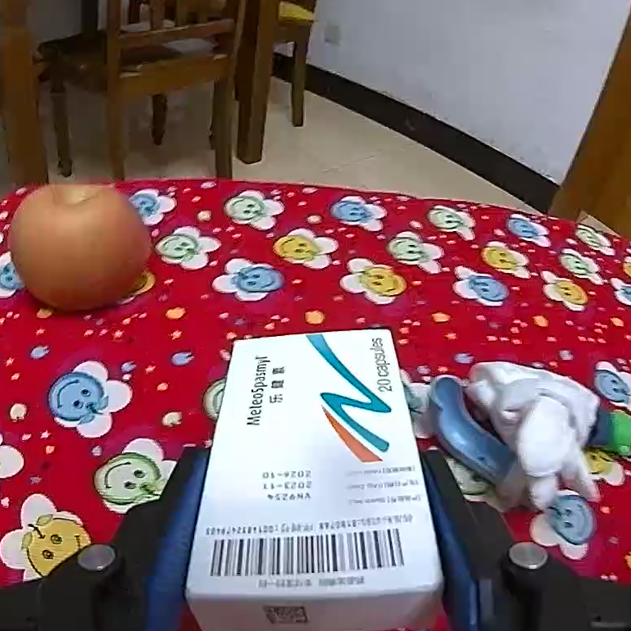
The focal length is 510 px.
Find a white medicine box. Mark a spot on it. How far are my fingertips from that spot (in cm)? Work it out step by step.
Where the fingertips would meet: at (318, 463), depth: about 13.1 cm
White medicine box: at (314, 534), depth: about 9.3 cm
Forward = object depth - fingertip depth = 9.3 - 13.1 = -3.8 cm
Right of the fingertips: about -0.1 cm
Down from the fingertips: about 0.5 cm
Straight-line distance = sqrt(forward^2 + right^2 + down^2) = sqrt((-3.8)^2 + (-0.1)^2 + 0.5^2) = 3.8 cm
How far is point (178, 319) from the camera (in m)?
0.253
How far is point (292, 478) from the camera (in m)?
0.106
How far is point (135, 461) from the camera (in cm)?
19.2
